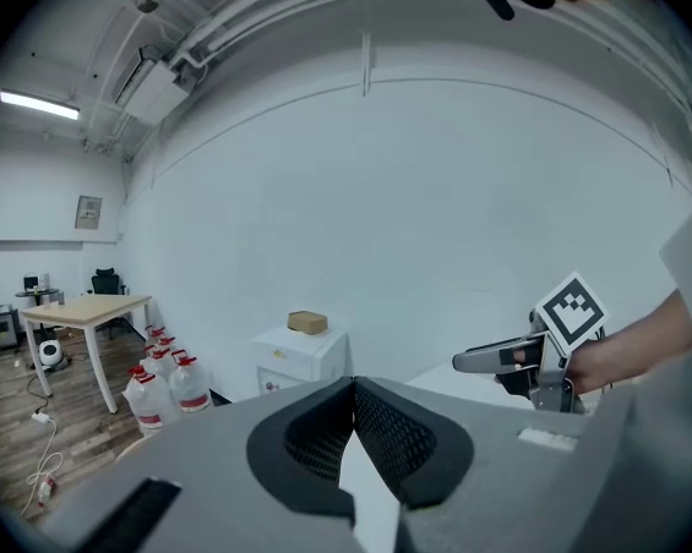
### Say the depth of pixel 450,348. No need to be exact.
about 0.69 metres

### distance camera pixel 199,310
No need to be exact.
about 1.19 metres

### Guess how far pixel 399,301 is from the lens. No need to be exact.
about 0.75 metres

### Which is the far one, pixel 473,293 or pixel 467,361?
pixel 473,293

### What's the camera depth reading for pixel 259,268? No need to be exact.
about 0.97 metres

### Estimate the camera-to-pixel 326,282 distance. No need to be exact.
about 0.85 metres

